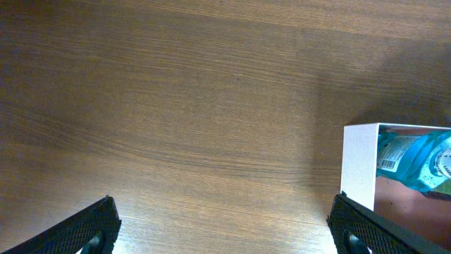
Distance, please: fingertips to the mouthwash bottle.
Around 28.8 centimeters

